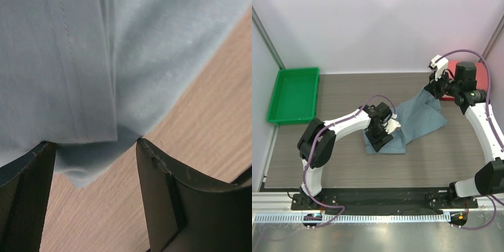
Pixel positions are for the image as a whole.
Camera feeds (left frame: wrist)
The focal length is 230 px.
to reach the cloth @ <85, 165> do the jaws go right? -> No
